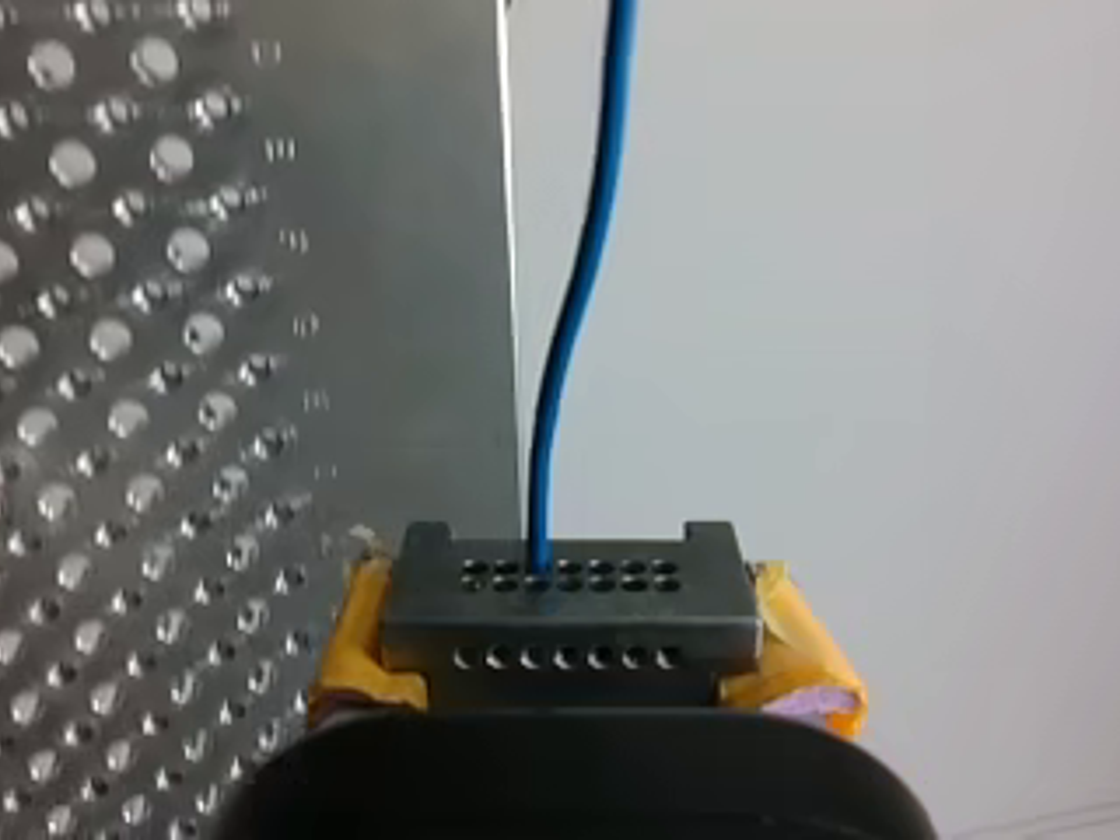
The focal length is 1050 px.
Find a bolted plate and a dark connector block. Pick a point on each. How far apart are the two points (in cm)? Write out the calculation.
Bolted plate: at (155, 215), depth ≈ 23.1 cm
Dark connector block: at (614, 631), depth ≈ 11.2 cm
Gap in the image plane ≈ 11.7 cm
Depth gap = 23.1 - 11.2 = 11.9 cm
Total distance = √(gap in the image plane² + depth gap²) = √(11.7² + 11.9²) = 16.7 cm
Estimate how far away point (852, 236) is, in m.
0.972
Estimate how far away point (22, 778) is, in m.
0.287
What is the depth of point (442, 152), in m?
0.237
